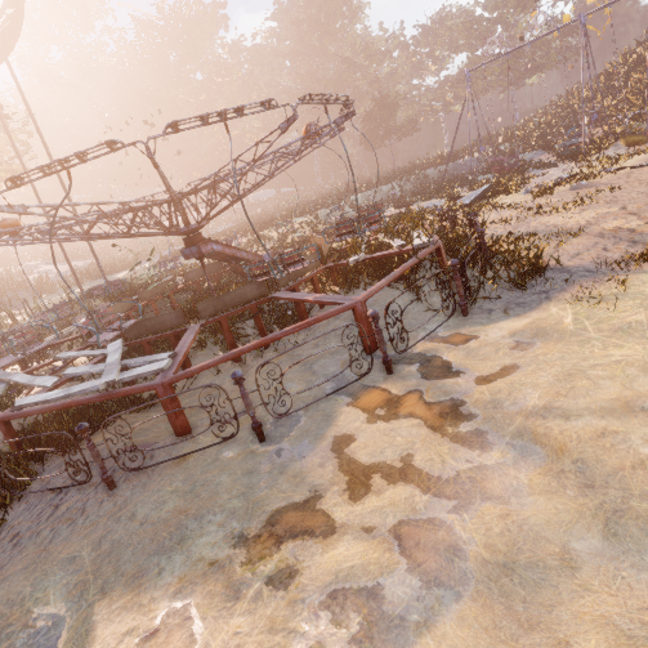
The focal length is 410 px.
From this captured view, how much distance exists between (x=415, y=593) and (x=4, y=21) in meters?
25.7

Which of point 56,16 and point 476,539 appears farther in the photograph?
point 56,16

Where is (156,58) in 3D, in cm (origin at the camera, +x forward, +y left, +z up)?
(5857, 2541, 4022)

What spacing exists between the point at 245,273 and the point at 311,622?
11.6m

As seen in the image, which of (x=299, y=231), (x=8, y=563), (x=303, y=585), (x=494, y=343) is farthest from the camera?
(x=299, y=231)

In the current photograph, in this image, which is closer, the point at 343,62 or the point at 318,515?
the point at 318,515

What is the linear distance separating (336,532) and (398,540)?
0.53 metres

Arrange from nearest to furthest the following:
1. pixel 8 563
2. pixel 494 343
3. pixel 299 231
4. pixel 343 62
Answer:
1. pixel 8 563
2. pixel 494 343
3. pixel 299 231
4. pixel 343 62

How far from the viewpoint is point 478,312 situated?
702 cm

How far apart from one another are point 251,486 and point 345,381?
2.16 m

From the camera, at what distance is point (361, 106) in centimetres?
6766

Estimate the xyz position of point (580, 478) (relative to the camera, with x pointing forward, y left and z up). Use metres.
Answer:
(3.45, -1.97, -1.19)

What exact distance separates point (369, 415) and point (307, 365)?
2.08 metres

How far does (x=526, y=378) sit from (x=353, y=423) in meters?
2.01

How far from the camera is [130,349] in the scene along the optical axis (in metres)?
9.90

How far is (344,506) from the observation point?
12.7 ft

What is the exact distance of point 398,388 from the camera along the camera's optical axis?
5.53 meters

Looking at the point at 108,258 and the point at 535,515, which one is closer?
the point at 535,515

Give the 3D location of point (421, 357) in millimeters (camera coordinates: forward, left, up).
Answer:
(6162, -1395, -473)

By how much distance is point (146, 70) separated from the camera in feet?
199

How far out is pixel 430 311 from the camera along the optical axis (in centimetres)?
763

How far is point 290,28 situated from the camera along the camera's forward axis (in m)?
71.7

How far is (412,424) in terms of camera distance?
15.6ft
